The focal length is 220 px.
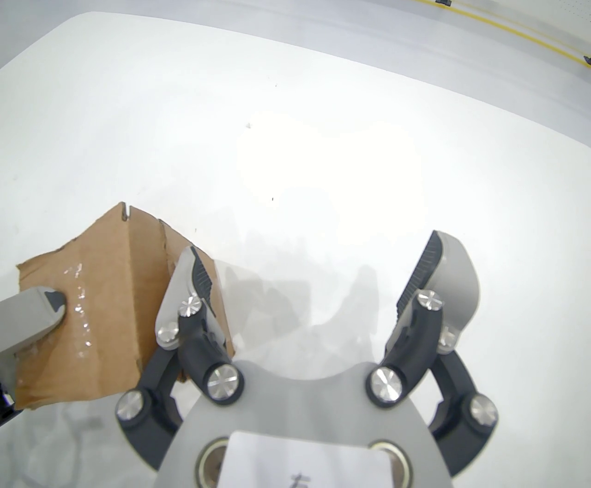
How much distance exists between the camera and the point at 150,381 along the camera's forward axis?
70 mm

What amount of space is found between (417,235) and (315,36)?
1.916 meters

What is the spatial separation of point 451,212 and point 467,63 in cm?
201.3

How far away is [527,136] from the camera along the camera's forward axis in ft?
0.903

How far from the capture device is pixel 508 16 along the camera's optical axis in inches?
70.49

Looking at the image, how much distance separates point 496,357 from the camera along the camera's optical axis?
16.8 cm

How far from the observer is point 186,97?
276mm

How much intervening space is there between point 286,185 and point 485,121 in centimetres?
27.4

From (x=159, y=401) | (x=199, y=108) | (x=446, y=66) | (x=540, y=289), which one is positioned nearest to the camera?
(x=159, y=401)

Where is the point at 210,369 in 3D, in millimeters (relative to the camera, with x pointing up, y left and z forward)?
(-40, 27, 62)

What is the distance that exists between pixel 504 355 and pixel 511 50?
8.664 feet

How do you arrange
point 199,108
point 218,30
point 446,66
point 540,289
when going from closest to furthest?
point 540,289 → point 199,108 → point 218,30 → point 446,66

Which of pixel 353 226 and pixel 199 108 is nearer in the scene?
pixel 353 226

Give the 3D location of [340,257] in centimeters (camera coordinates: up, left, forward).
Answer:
(-2.3, -3.4, 19.8)

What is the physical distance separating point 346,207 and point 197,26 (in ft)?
1.352

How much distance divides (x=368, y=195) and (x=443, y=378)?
0.175 meters

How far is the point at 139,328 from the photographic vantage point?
93 mm

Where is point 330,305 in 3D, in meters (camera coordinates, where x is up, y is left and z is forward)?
(-0.060, -0.023, 0.180)

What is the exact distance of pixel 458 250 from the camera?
0.079m

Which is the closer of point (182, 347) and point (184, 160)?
point (182, 347)

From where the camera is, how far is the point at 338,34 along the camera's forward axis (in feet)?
5.124

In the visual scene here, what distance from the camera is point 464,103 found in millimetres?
294
